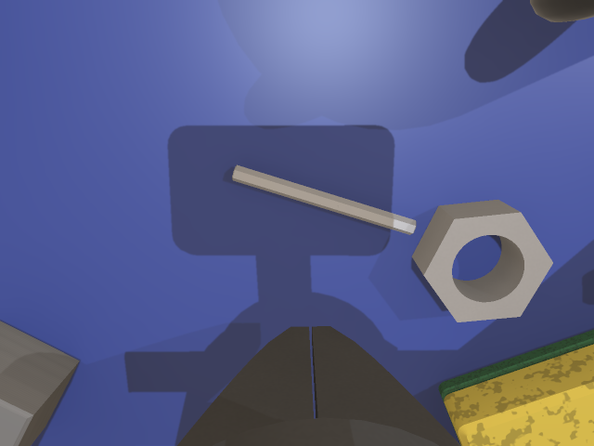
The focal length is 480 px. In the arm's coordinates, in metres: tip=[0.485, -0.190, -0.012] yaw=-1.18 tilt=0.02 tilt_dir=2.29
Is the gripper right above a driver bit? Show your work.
Driver bit: at (324, 200)
Where the gripper would land: (310, 300)
Gap right in the picture ≈ 0.005 m
Gap up in the picture ≈ 0.035 m
Picture right, in the arm's axes = (cos(yaw), sin(yaw)) = (cos(-1.18), sin(-1.18)) = (0.381, -0.925)
Picture up, in the arm's axes = (-sin(yaw), cos(yaw)) = (0.925, 0.381)
Move = gap right × picture right + gap up × picture up = 0.005 × (0.381, -0.925) + 0.035 × (0.925, 0.381) = (0.034, 0.009) m
Target = tip + move = (0.485, -0.190) + (0.034, 0.009) = (0.519, -0.181) m
Distance to move = √(0.034² + 0.009²) = 0.035 m
Lined up (within 0.02 m)? 0.035 ≥ 0.02, so no
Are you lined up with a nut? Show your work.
Nut: at (502, 280)
Where the gripper would land: (310, 300)
Gap right in the picture ≈ 0.059 m
Gap up in the picture ≈ 0.010 m
Picture right, in the arm's axes = (cos(yaw), sin(yaw)) = (cos(-1.18), sin(-1.18)) = (0.381, -0.925)
Picture up, in the arm's axes = (-sin(yaw), cos(yaw)) = (0.925, 0.381)
Move = gap right × picture right + gap up × picture up = 0.059 × (0.381, -0.925) + 0.010 × (0.925, 0.381) = (0.032, -0.051) m
Target = tip + move = (0.485, -0.190) + (0.032, -0.051) = (0.517, -0.241) m
Distance to move = √(0.032² + (-0.051)²) = 0.060 m
Lined up (within 0.02 m)? 0.060 ≥ 0.02, so no
